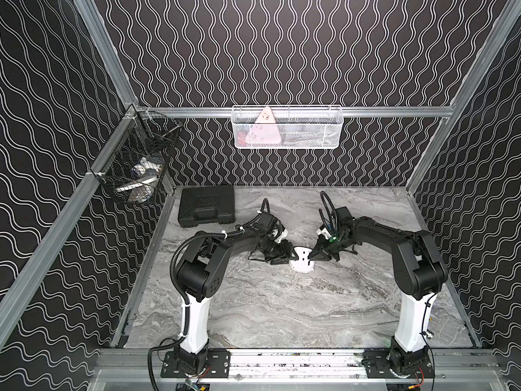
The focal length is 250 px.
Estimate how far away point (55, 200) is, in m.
0.617
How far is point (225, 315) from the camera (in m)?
0.856
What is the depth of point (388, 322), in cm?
84.0
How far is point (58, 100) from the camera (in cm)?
61.9
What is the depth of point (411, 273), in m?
0.536
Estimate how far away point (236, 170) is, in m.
1.206
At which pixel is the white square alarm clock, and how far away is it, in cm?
(303, 264), 93.9 cm
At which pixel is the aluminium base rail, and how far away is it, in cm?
(299, 357), 77.5 cm
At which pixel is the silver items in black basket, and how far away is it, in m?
(144, 174), 0.871 m
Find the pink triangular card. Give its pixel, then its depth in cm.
(265, 130), 88.1 cm
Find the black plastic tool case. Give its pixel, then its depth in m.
(205, 204), 1.094 m
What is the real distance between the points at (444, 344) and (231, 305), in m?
0.703
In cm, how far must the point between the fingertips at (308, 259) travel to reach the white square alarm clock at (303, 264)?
2.8
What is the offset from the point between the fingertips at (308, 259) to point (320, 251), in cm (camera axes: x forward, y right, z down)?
-8.7, 3.1, -4.5
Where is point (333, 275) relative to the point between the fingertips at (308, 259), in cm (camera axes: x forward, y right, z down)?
-0.5, 9.1, 5.7
